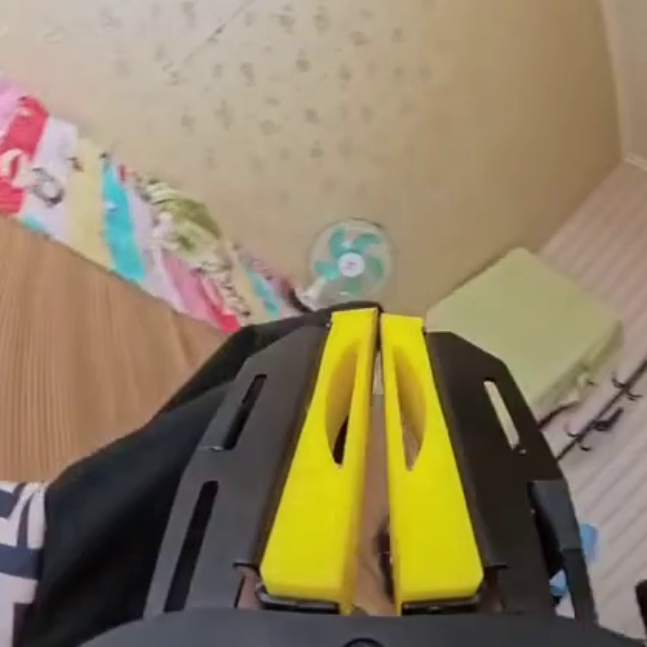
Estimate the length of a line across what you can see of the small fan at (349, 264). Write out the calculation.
Actual size: about 35.4 cm
Endpoints: (308, 264), (390, 264)
Size in pixels = 390 - 308 = 82 px
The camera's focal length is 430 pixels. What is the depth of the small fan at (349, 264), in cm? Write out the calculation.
Depth = focal length * actual size / size in pixels = 430 * 35.4 / 82 = 185.6 cm
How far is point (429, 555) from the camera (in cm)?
6.6
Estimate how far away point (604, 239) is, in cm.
293.0
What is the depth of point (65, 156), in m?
0.952
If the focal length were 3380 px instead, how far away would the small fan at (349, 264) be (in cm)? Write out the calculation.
Depth = focal length * actual size / size in pixels = 3380 * 35.4 / 82 = 1459.2 cm
